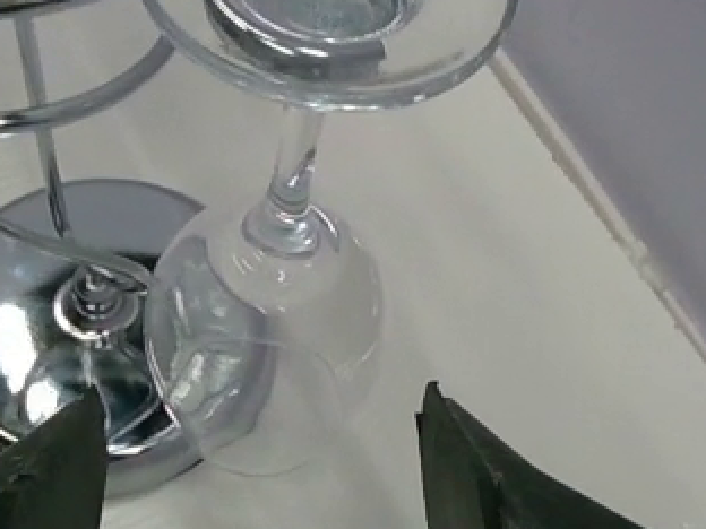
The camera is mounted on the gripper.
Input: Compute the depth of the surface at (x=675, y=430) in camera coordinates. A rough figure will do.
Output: 39 cm
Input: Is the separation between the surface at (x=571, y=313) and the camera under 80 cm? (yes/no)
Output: yes
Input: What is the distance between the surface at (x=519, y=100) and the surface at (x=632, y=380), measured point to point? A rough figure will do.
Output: 18 cm
